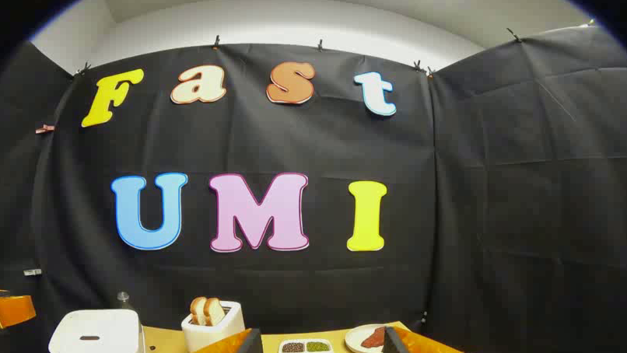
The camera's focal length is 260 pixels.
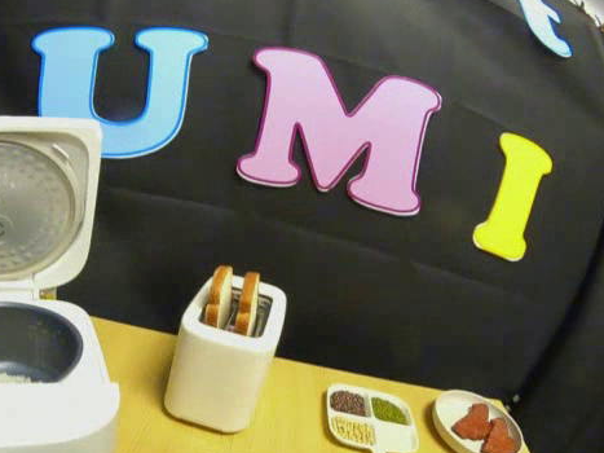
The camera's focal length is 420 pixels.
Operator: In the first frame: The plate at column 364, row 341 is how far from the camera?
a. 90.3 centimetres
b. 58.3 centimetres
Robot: b
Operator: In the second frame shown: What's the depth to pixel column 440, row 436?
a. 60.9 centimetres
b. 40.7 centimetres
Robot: a
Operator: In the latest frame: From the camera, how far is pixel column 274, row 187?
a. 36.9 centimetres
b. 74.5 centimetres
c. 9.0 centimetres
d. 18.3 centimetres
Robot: b
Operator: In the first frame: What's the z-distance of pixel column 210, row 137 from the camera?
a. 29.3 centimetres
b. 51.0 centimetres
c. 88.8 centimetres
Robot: c
